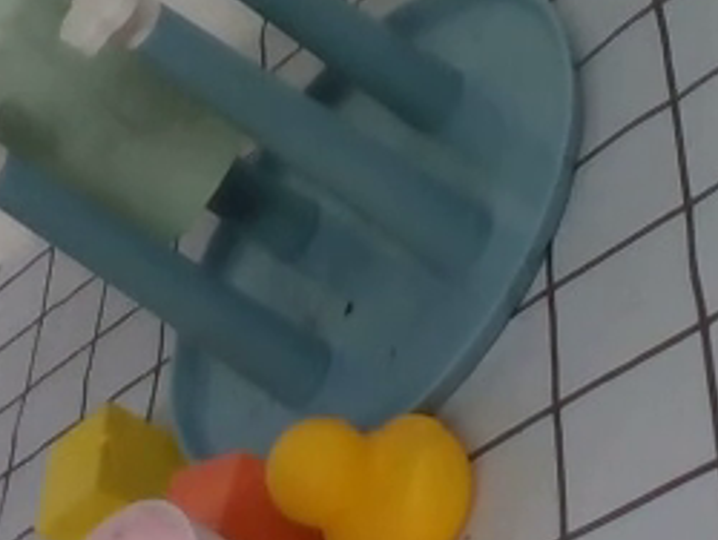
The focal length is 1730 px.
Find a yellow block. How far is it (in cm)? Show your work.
Position in the image: (116, 461)
Endpoints: (39, 505), (169, 431)
Span in the image = √((169 - 39)² + (505 - 431)²) = 150 px
True span ≈ 4.5 cm
Distance from the camera = focal length × true span / span in the image = 1730 × 4.5 / 150 = 51.9 cm
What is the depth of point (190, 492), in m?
0.462
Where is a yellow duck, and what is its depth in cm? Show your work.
Position in the image: (389, 495)
Endpoints: (325, 533), (434, 419)
Span in the image = √((434 - 325)² + (533 - 419)²) = 158 px
True span ≈ 3.9 cm
Distance from the camera = focal length × true span / span in the image = 1730 × 3.9 / 158 = 42.7 cm
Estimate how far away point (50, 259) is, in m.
0.716
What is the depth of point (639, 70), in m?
0.453
